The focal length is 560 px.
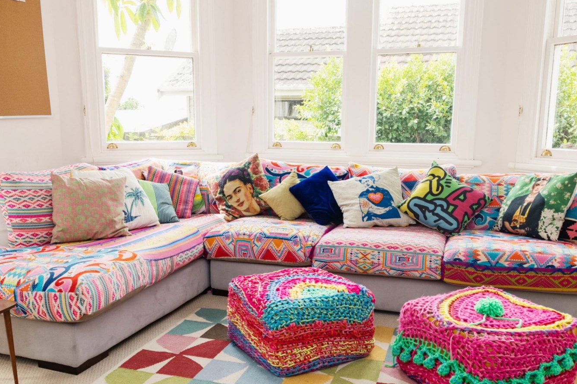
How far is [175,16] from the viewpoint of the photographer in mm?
4819

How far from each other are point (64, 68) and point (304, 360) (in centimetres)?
331

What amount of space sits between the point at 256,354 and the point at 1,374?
1186 millimetres

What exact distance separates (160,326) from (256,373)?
824 millimetres

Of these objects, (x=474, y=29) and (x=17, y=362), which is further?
(x=474, y=29)

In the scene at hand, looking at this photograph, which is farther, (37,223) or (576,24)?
(576,24)

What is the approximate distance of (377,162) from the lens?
186 inches

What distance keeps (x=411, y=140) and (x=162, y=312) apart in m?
2.61

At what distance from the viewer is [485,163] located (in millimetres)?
4496

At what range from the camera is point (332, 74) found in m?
4.83

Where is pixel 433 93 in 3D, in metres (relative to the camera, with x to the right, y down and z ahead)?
(1.18, -0.80, 4.62)

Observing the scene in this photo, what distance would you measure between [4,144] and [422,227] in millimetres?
3016

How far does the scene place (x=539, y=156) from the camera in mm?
4225

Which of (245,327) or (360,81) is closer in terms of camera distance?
(245,327)

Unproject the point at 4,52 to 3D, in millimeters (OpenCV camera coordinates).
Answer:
(-2033, -995, 3998)

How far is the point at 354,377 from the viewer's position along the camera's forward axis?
251 centimetres

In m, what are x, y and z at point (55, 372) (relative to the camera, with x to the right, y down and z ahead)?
(-1.09, 0.85, 2.55)

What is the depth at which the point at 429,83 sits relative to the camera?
4611 mm

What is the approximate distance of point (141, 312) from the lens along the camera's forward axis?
2936 millimetres

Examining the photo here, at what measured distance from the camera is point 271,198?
152 inches

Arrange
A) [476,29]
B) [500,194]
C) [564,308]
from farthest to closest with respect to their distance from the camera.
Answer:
[476,29], [500,194], [564,308]

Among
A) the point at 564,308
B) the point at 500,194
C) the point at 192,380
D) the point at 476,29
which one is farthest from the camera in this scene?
the point at 476,29

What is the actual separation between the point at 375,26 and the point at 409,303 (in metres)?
2.84
